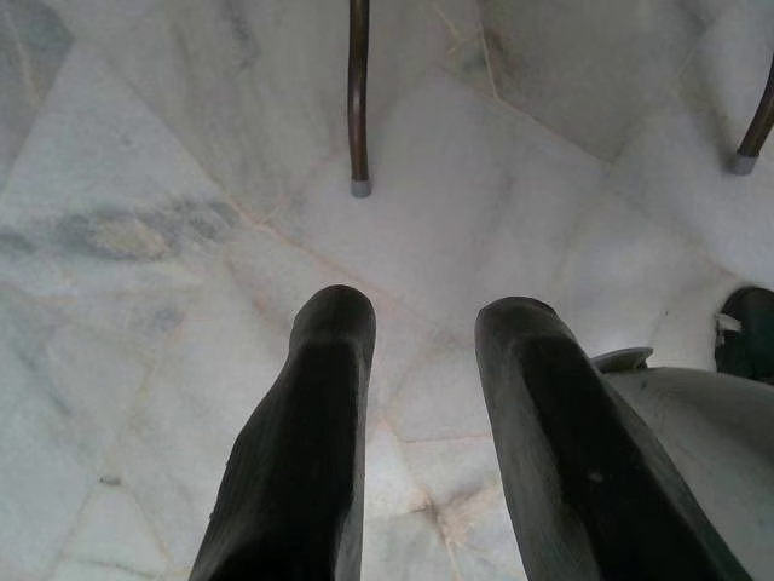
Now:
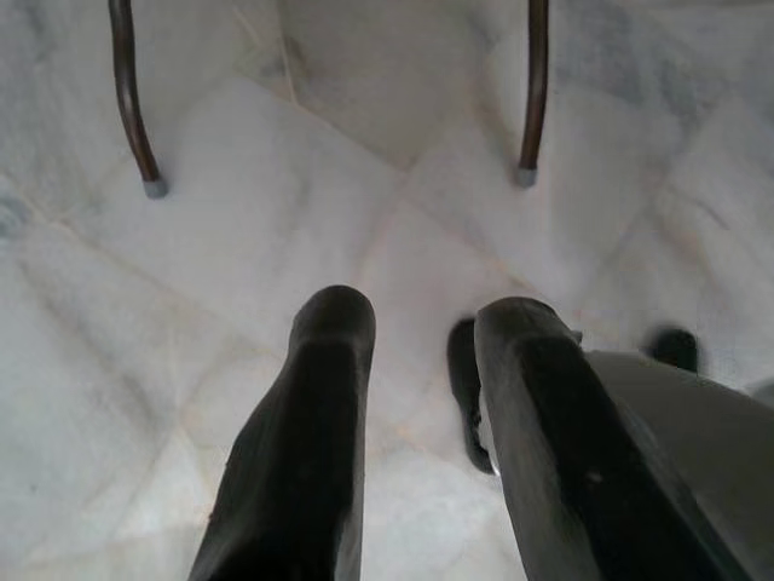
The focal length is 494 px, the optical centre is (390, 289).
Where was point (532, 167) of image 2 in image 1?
[754, 154]
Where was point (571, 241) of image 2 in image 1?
out of view
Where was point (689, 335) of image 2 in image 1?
out of view
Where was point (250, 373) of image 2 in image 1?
[453, 368]
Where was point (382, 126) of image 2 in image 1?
[586, 117]
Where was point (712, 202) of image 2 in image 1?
out of view
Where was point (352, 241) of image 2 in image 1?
[555, 235]
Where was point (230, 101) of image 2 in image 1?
[430, 97]
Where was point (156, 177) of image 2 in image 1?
[366, 176]
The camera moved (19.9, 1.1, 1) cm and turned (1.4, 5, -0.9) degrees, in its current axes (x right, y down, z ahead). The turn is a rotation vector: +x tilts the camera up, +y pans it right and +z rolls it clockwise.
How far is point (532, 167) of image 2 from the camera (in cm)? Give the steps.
Match in image 1: (754, 154)
Lens distortion: small
With the camera's turn undone = (754, 154) rotated by (-1.4, -5, 0.9) degrees = (691, 179)
Shift in x = 691 - 532 = 159 px
Pixels from centre = 691 - 390 = 301 px
Depth = (focal length * move right - pixels from centre * move ahead) / shift = (494 * 19.9 - 301 * 1) / 159 = (9830.6 - 301) / 159 = 9529.6 / 159 = 59.9 cm
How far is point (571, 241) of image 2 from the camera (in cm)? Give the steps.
Match in image 1: out of view, so can't triangulate
Depth ~ 61.3 cm
